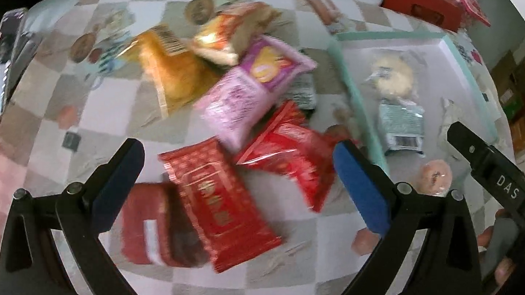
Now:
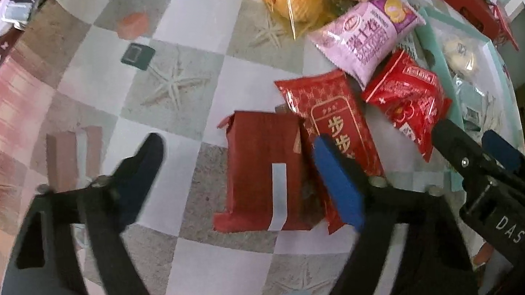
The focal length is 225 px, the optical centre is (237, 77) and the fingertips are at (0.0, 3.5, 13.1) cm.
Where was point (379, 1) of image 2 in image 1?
[248, 63]
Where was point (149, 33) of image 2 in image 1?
[76, 123]
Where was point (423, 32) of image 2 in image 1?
[337, 64]
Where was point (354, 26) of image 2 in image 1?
[218, 96]
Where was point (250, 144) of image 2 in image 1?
[129, 207]
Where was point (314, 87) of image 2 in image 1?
[187, 157]
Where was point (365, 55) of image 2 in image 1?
[232, 123]
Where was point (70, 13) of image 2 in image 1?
[26, 110]
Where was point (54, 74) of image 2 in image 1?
[24, 156]
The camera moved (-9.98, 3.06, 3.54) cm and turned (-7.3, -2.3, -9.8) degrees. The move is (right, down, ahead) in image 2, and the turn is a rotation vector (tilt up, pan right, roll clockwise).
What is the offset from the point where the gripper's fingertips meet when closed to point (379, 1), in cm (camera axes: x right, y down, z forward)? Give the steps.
In image 1: (248, 63)
Lens distortion: too large to triangulate
Depth ≈ 15.6 cm
Right of the camera ≈ 12.1 cm
Down from the camera ≈ -6.5 cm
Offset = (right, down, depth) - fingertips = (12.1, -6.5, 15.6) - (0.0, 3.5, 13.1) = (12.1, -10.0, 2.5) cm
Would closing now pinch that exact spot? no
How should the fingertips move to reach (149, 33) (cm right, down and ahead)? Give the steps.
In image 1: (76, 123)
Lens distortion: too large to triangulate
Depth ≈ 17.2 cm
Right of the camera ≈ -7.2 cm
Down from the camera ≈ -3.6 cm
Offset = (right, down, depth) - fingertips = (-7.2, -3.6, 17.2) - (0.0, 3.5, 13.1) = (-7.2, -7.1, 4.1) cm
Would closing now pinch that exact spot? no
